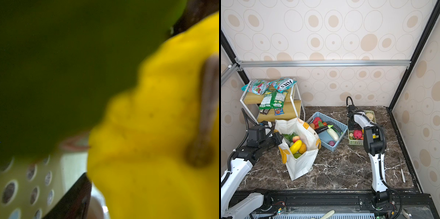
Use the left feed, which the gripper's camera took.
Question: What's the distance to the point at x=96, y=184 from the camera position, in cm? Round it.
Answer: 7 centimeters.

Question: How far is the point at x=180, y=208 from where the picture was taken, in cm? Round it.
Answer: 5 centimeters.

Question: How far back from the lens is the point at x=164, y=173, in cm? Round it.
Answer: 6 centimeters.

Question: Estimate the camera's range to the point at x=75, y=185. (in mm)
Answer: 82 millimeters.

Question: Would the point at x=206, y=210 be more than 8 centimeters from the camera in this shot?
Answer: No.

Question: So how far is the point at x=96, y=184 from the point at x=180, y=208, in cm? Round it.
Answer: 4 centimeters.

